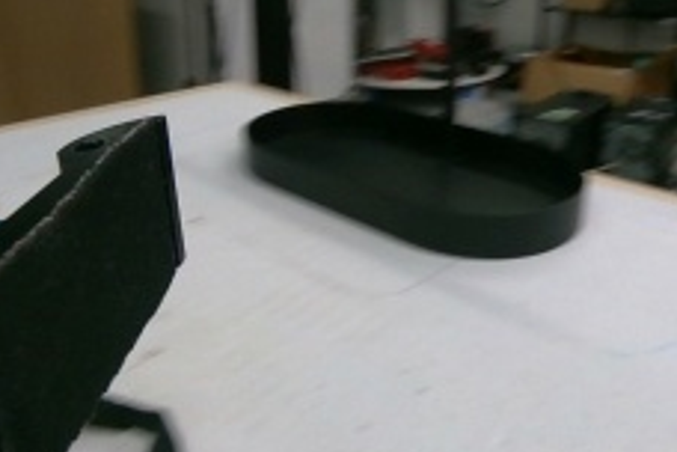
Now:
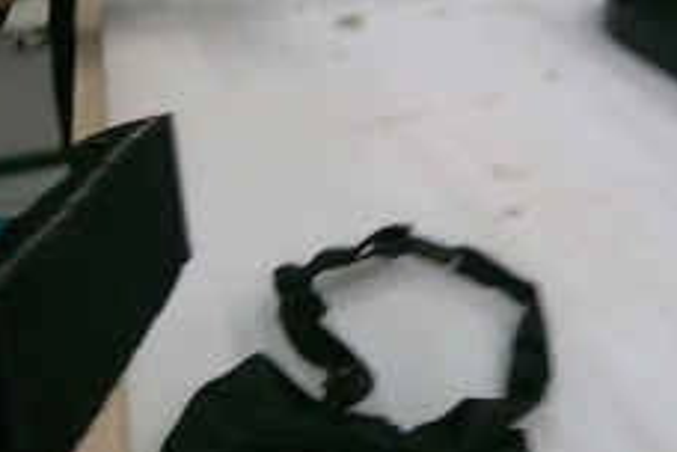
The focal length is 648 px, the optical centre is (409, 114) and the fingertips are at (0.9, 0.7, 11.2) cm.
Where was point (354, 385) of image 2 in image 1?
out of view
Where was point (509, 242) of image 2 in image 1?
[147, 381]
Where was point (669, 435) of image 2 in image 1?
out of view
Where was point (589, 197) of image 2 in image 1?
[227, 320]
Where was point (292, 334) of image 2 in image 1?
out of view
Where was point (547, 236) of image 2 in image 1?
[186, 365]
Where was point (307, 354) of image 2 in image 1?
out of view
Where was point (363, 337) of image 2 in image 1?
out of view
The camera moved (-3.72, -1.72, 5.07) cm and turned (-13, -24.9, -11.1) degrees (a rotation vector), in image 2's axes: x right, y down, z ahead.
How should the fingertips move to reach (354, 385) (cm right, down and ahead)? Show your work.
Match in image 1: out of view, so can't triangulate
Depth: about 19.2 cm
Right of the camera = (x - centre x) * depth / focal length = (354 - 409) * 19.2 / 648 = -1.6 cm
Down from the camera = (y - centre y) * depth / focal length = (385 - 114) * 19.2 / 648 = 8.0 cm
From the fingertips = (right, down, depth) - fingertips = (-1.6, 8.0, 19.2) - (0.9, 0.7, 11.2) = (-2.5, 7.3, 8.0) cm
Would the fingertips close on that exact spot? no
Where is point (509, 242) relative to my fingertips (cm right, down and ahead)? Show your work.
Match in image 1: (147, 381)
Lens distortion: small
Corrected for the turn = (147, 381) rotated by (13, 24.9, 11.1) degrees = (420, 184)
Disparity in x = 420 - 509 = -89 px
Pixels from centre = 420 - 409 = 11 px
Depth = (focal length * move right - pixels from centre * move ahead) / disparity = (648 * (-3.72) - 11 * 5.07) / (-89) = (-2410.56 - 55.77) / (-89) = -2466.33 / (-89) = 27.7 cm
Right of the camera = (x - centre x) * depth / focal length = (509 - 409) * 27.7 / 648 = 4.3 cm
Down from the camera = (y - centre y) * depth / focal length = (242 - 114) * 27.7 / 648 = 5.5 cm
From the fingertips = (right, down, depth) - fingertips = (4.3, 5.5, 27.7) - (0.9, 0.7, 11.2) = (3.4, 4.8, 16.5) cm
Would the fingertips close on that exact spot? no
